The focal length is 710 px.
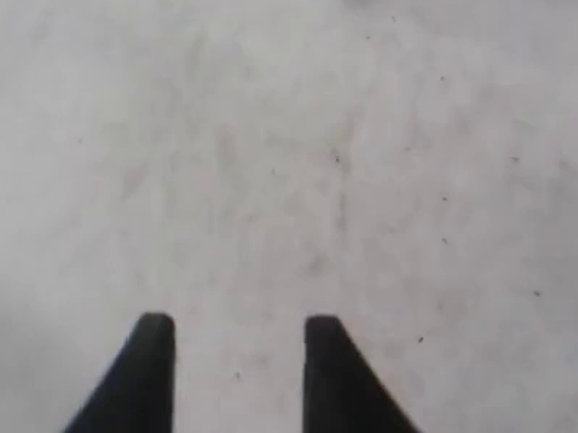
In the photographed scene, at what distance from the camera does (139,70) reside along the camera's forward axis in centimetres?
31.6

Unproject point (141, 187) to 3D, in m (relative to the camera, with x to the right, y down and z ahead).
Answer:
(-0.063, -0.012, 0.301)

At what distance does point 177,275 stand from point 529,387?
132 mm

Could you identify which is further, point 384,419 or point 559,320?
point 559,320

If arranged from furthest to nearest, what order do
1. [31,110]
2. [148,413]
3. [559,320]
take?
1. [31,110]
2. [559,320]
3. [148,413]

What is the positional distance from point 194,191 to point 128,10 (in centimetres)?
9.9

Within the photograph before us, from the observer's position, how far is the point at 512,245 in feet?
0.823

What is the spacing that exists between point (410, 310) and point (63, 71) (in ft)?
0.634

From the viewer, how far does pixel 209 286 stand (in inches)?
10.94

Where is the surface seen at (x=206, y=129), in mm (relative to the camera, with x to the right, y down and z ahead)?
(-35, -37, 299)

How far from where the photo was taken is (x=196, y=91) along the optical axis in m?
0.305

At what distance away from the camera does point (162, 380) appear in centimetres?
10.0

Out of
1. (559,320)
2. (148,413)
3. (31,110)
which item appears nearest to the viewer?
(148,413)

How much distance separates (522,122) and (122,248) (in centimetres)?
16.3

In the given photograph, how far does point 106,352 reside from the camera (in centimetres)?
28.5

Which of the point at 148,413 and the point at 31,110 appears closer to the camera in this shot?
the point at 148,413

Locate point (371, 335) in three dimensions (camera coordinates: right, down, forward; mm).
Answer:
(29, 41, 256)

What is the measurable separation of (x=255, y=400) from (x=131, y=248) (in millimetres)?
81

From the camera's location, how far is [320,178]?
10.91 inches

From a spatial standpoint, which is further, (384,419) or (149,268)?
(149,268)

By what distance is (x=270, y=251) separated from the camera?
27.4 centimetres

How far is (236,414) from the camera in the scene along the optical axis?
263mm

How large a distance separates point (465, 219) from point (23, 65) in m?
0.217
